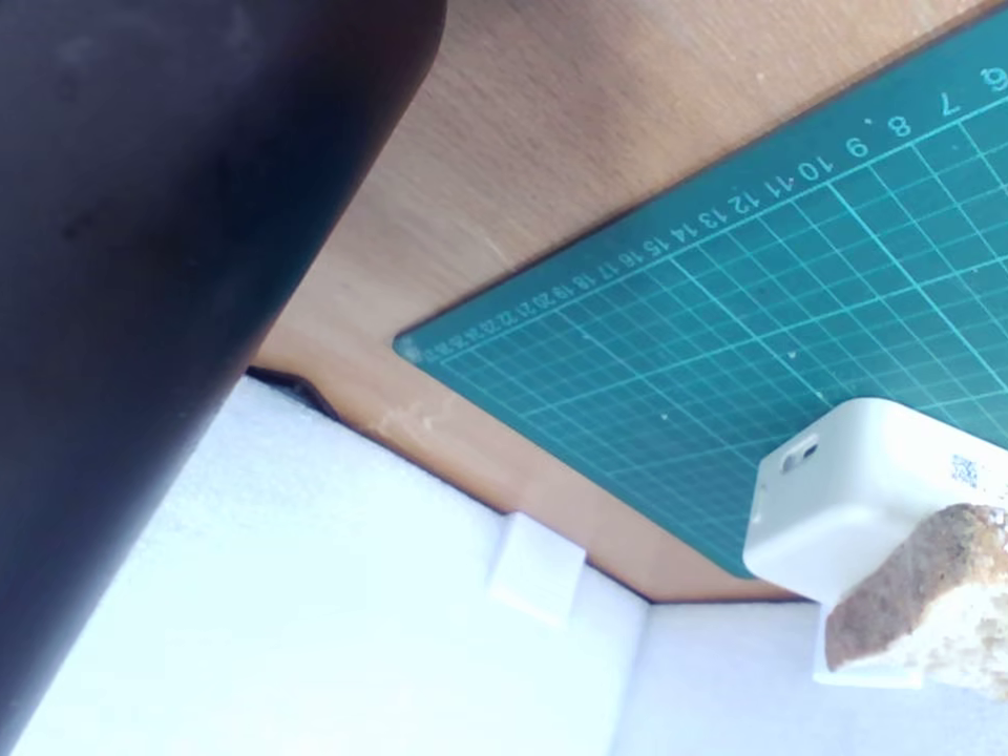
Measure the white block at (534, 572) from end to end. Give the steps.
Physical size ~ 6.6 cm
Edges: (522, 610), (548, 528)
Apparent size = sqrt((548 - 522)**2 + (610 - 528)**2) = 86 px
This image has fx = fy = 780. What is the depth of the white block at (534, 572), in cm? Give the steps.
Depth = focal length * physical size / apparent size = 780 * 6.6 / 86 = 59.9 cm
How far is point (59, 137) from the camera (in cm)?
11.4
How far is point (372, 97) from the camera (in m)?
0.178
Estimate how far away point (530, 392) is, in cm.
44.1
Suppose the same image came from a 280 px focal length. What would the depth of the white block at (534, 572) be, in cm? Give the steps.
Depth = focal length * physical size / apparent size = 280 * 6.6 / 86 = 21.5 cm
